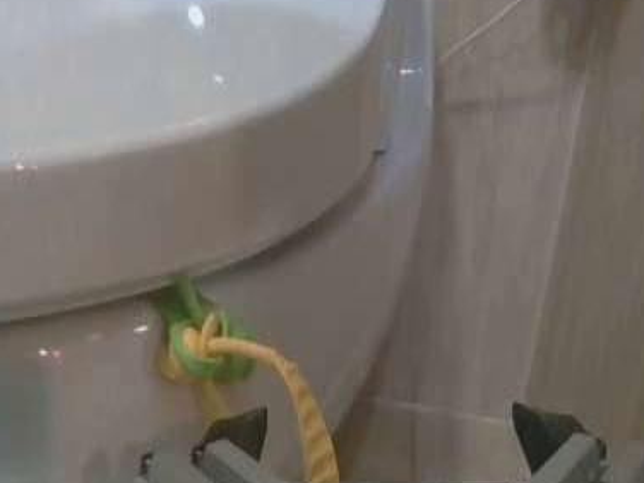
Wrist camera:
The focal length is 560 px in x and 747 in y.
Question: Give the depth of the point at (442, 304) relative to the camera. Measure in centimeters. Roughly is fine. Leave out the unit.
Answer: 80

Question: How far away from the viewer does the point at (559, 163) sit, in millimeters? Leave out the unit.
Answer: 751

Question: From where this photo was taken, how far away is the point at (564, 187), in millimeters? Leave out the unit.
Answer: 756

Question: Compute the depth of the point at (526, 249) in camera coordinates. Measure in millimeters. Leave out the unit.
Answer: 772

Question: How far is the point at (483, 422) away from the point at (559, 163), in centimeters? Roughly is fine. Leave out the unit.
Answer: 31

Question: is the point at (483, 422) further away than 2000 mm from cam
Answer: No

